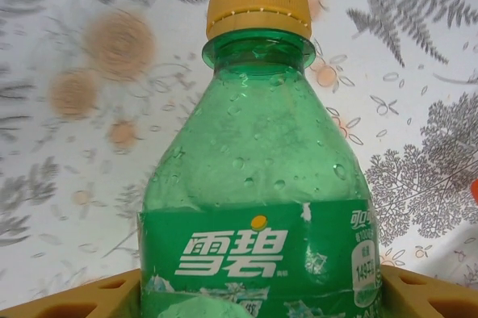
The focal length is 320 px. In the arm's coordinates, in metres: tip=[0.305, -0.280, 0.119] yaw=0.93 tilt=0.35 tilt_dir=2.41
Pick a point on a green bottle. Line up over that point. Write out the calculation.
Green bottle: at (258, 214)
Spot straight below the gripper: (261, 282)
Offset right in the image: about 0.000 m
Offset up in the image: about 0.027 m
Image right, in the arm's axes = (cos(yaw), sin(yaw)) = (cos(0.93), sin(0.93)) = (0.598, 0.802)
Image up, in the arm's axes = (-sin(yaw), cos(yaw)) = (-0.802, 0.598)
Move = offset right * image right + offset up * image up = 0.000 * (0.598, 0.802) + 0.027 * (-0.802, 0.598) = (-0.022, 0.016) m
New position = tip + move = (0.305, -0.280) + (-0.022, 0.016) = (0.283, -0.264) m
Distance to move = sqrt((-0.022)^2 + 0.016^2) = 0.027 m
Already lined up (within 0.02 m)? 0.027 >= 0.02, so no
